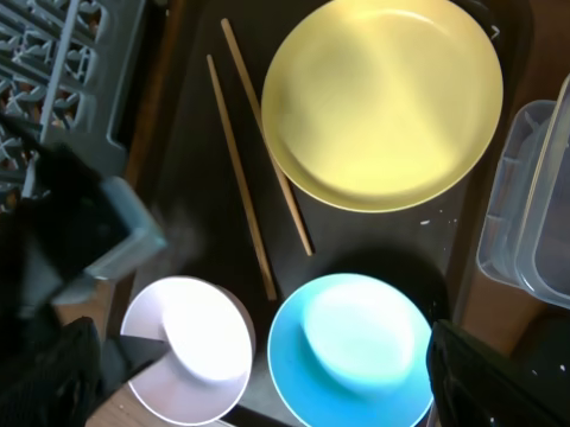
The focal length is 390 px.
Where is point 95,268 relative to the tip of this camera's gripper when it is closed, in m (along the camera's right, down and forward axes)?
(-0.088, -0.007, 0.091)

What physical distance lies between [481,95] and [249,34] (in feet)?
0.691

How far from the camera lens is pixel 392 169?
1.063 feet

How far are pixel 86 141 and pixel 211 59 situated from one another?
0.143m

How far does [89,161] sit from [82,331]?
297 mm

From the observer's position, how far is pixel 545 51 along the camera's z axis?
1.017 feet

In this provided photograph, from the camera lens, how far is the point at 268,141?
13.20 inches

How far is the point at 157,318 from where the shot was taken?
1.146 ft

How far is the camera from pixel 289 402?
11.21 inches

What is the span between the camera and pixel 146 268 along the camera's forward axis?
1.224 ft

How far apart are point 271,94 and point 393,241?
6.47 inches

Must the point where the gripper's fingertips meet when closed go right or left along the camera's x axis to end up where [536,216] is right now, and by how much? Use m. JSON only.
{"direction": "right", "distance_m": 0.139}

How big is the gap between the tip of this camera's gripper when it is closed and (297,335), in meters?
0.230

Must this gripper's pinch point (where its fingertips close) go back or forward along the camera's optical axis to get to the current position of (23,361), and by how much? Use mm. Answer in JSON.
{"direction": "back", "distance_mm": 28}

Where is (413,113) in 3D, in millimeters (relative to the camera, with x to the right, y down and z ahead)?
(105, -83, 324)

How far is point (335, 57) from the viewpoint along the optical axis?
13.49 inches

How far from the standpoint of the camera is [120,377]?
19.6 cm

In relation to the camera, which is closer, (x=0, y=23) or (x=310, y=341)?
(x=310, y=341)

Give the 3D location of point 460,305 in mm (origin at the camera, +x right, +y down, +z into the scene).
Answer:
(136, 72, 310)

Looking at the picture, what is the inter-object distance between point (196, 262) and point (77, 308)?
0.148 meters

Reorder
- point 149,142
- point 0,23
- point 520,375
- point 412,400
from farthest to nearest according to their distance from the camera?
point 0,23 > point 149,142 > point 412,400 > point 520,375

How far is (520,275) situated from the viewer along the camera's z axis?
0.213 metres

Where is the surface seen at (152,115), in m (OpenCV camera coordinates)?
(-0.136, -0.100, 0.384)

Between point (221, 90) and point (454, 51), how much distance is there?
20.3cm

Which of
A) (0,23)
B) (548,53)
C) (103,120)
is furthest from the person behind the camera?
(0,23)

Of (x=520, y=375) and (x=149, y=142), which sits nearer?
(x=520, y=375)

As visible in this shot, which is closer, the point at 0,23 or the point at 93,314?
the point at 93,314
